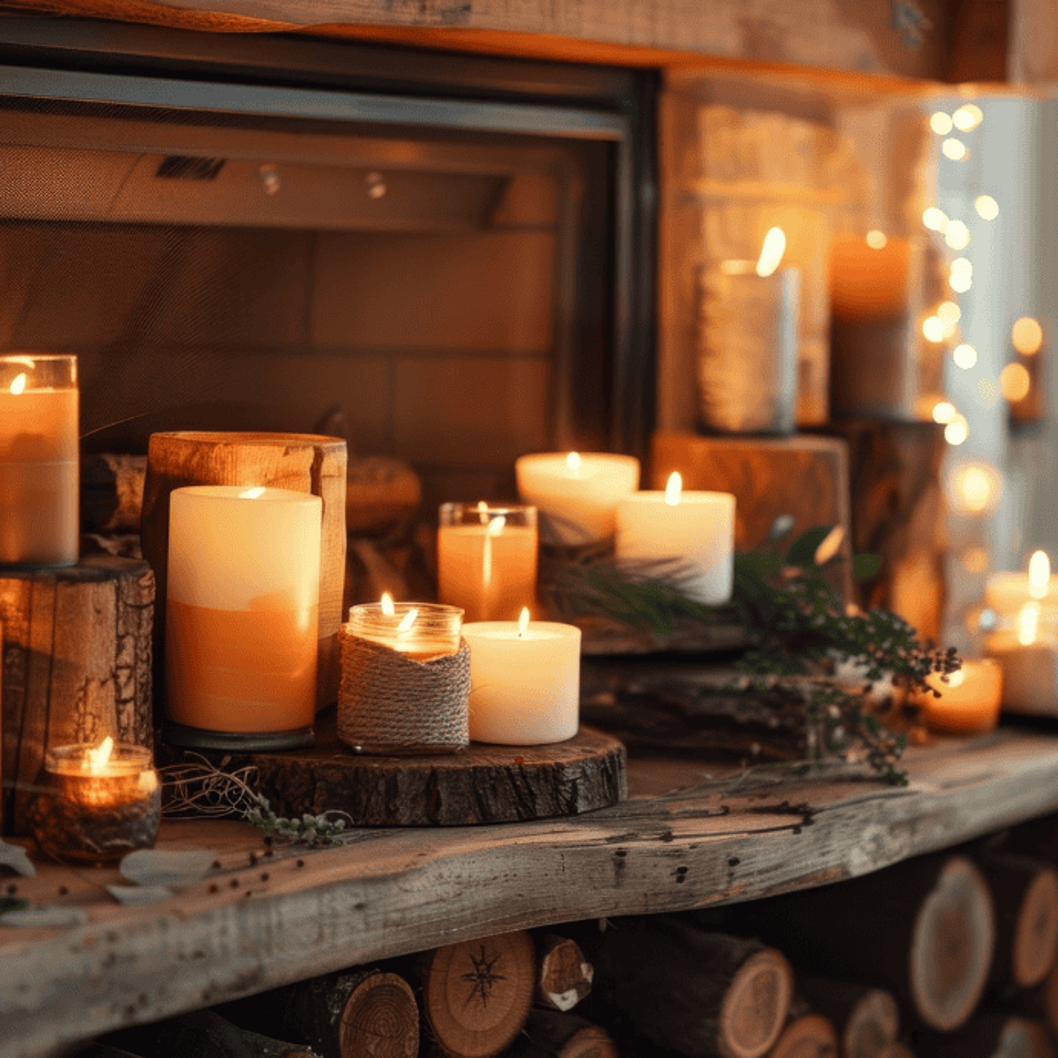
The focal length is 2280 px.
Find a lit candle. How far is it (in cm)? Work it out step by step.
Pixel: (243, 617)
Edges: (239, 745), (246, 488)
Apparent size = √((246 − 239)² + (745 − 488)²) = 257 px
True size ≈ 15.1 cm
Depth = focal length × true size ÷ apparent size = 2280 × 15.1 ÷ 257 = 134.0 cm
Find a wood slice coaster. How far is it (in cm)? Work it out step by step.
Pixel: (442, 781)
Edges: (172, 759), (626, 781)
Apparent size = √((626 − 172)² + (781 − 759)²) = 455 px
True size ≈ 26.5 cm
Depth = focal length × true size ÷ apparent size = 2280 × 26.5 ÷ 455 = 132.8 cm
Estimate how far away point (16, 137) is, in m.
1.412
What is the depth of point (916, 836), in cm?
153.5
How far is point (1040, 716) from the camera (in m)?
1.774
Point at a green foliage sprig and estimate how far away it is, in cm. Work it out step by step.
Pixel: (781, 635)
Edges: (566, 561), (925, 690)
Apparent size = √((925 − 566)² + (690 − 561)²) = 381 px
True size ≈ 26.1 cm
Depth = focal length × true size ÷ apparent size = 2280 × 26.1 ÷ 381 = 156.2 cm
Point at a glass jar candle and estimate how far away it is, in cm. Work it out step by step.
Pixel: (95, 802)
Edges: (32, 833), (157, 773)
Apparent size = √((157 − 32)² + (833 − 773)²) = 139 px
True size ≈ 7.5 cm
Depth = focal length × true size ÷ apparent size = 2280 × 7.5 ÷ 139 = 123.0 cm
